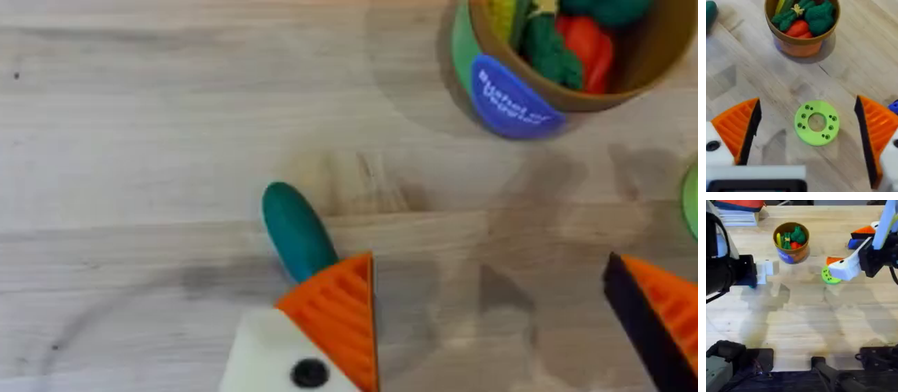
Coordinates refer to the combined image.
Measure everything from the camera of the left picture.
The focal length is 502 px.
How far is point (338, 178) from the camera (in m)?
0.351
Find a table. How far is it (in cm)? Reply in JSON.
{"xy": [101, 138], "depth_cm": 33.1}
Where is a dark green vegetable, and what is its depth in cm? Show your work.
Location: (298, 231)
Edge pixels: (272, 239), (317, 216)
Span in pixels = √((317 − 272)² + (239 − 216)²) = 51 px
Physical span ≈ 3.2 cm
Depth = focal length × physical span / span in pixels = 502 × 3.2 / 51 = 31.5 cm
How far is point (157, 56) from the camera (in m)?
0.343
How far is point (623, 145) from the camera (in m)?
0.387
